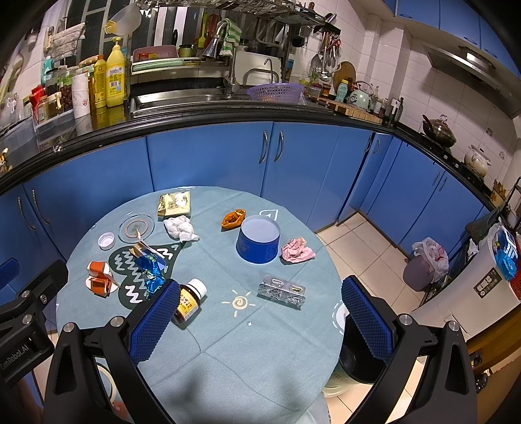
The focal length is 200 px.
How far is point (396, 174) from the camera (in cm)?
117.9
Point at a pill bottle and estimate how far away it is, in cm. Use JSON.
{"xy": [190, 301], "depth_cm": 24.5}
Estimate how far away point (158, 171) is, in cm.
45.6
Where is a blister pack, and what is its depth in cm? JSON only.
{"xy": [282, 291], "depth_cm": 29.5}
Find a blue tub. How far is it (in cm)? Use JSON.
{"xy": [258, 239], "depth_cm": 33.0}
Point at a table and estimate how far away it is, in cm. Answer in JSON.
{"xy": [247, 358], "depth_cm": 22.7}
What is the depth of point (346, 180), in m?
1.083
